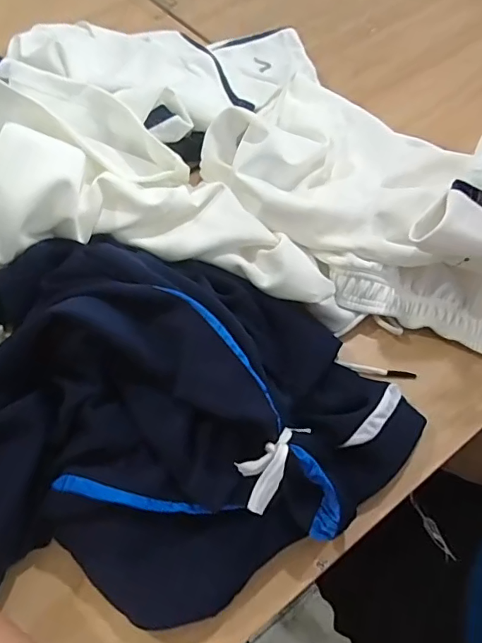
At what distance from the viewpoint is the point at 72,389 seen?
37.9 cm

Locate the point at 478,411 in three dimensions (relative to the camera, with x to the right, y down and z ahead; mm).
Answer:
(205, 75, 456)

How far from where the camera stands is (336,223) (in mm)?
467

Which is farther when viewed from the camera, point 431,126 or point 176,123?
point 431,126

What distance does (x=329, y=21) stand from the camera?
0.734 metres

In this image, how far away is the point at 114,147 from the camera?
0.519 m

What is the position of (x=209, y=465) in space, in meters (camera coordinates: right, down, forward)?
(-0.029, 0.107, 0.373)

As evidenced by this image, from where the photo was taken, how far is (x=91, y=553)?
368 millimetres

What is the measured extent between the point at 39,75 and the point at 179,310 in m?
0.331

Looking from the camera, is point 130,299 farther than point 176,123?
No

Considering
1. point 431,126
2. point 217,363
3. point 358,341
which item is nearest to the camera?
point 217,363

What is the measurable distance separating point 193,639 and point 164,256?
318mm

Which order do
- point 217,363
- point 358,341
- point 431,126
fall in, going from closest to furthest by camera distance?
point 217,363
point 358,341
point 431,126

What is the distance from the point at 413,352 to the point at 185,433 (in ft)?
0.787

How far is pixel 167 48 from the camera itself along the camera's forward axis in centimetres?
63.3

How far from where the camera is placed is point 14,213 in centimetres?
39.3

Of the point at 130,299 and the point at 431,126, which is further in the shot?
the point at 431,126

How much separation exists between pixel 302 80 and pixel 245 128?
14.8 centimetres

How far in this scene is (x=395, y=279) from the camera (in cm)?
48.9

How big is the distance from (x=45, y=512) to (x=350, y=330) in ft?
1.031

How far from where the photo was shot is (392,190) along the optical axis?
1.654 ft

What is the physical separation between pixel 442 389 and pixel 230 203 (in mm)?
268

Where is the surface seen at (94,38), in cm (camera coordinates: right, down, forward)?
(-22.4, -42.9, 65.7)
